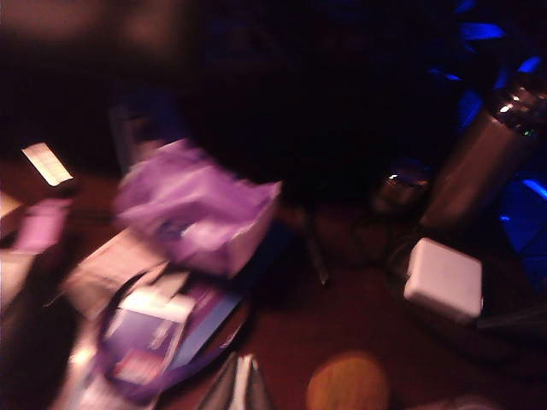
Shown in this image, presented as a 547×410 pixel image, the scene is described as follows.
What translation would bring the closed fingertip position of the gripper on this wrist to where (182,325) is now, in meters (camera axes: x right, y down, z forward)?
(-0.082, 0.073, 0.268)

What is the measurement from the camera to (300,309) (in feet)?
1.344

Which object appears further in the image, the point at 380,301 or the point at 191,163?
the point at 380,301

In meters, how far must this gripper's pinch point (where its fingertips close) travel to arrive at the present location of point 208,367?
0.285

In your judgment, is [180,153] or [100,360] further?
[180,153]

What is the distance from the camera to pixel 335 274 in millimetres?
448

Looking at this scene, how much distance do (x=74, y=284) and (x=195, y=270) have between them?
0.366ft

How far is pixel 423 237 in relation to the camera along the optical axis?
0.504m

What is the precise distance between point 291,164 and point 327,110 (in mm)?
164

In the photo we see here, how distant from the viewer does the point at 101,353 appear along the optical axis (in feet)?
1.074

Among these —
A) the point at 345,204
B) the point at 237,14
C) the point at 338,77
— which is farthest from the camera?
the point at 338,77

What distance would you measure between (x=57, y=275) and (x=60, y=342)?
0.253 feet

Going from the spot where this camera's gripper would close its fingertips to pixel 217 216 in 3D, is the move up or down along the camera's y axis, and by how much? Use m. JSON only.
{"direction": "up", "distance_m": 0.028}

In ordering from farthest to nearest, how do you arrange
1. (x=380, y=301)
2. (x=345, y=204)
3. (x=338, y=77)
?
(x=338, y=77) → (x=345, y=204) → (x=380, y=301)

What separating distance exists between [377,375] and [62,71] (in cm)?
39.9

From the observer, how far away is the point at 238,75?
679 mm

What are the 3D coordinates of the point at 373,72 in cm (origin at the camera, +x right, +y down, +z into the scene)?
(17.7, -25.7, 74.8)

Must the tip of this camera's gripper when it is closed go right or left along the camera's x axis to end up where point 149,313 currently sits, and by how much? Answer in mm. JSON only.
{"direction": "left", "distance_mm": 113}

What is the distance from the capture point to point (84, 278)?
0.372m

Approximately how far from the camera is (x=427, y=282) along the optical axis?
43.1 centimetres

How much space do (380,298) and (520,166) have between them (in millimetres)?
212

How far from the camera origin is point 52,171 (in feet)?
1.455

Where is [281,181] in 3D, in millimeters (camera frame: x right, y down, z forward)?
(1, -33, 523)

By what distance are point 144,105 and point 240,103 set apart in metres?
0.205

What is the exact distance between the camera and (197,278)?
40.2 cm

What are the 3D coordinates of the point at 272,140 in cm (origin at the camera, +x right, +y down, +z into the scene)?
(-1.3, -9.8, 57.8)
